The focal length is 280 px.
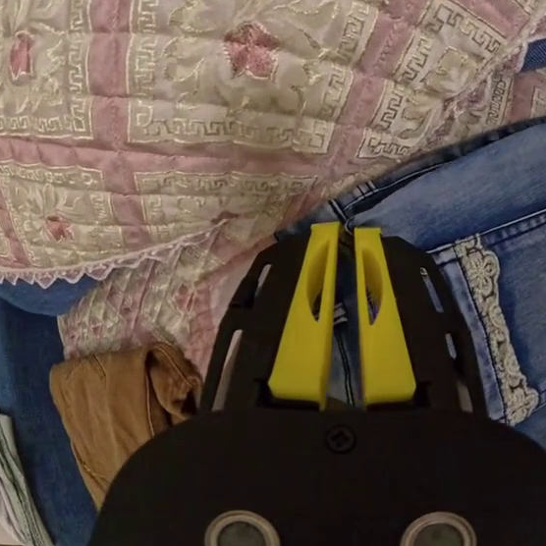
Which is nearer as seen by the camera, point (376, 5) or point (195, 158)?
point (376, 5)

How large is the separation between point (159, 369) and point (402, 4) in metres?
0.527

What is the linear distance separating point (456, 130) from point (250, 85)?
238mm

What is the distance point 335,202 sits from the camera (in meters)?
0.318

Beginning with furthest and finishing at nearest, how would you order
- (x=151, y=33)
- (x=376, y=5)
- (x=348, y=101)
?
(x=348, y=101) → (x=151, y=33) → (x=376, y=5)

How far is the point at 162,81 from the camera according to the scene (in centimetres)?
19.1

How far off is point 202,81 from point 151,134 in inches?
2.79

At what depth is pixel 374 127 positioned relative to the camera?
9.27 inches

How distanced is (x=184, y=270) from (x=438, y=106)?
1.408ft

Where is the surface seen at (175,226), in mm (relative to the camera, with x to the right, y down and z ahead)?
(-128, -56, 351)

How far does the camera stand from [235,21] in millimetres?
153

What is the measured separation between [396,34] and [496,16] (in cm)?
10.3

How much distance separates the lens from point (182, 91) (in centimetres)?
19.9

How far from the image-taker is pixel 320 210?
0.327 meters

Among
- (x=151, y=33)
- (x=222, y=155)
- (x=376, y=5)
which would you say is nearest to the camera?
(x=376, y=5)

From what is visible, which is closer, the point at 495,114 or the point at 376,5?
the point at 376,5

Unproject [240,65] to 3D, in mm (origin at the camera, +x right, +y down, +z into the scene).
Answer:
(-36, -161, 182)

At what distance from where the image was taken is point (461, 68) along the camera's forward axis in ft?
0.543

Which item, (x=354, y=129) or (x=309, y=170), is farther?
(x=309, y=170)

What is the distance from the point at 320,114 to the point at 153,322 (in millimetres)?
440

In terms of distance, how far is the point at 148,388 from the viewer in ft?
1.326

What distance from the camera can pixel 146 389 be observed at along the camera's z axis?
403 millimetres

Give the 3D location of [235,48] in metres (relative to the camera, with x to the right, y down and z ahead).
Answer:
(-0.040, -0.169, 0.171)
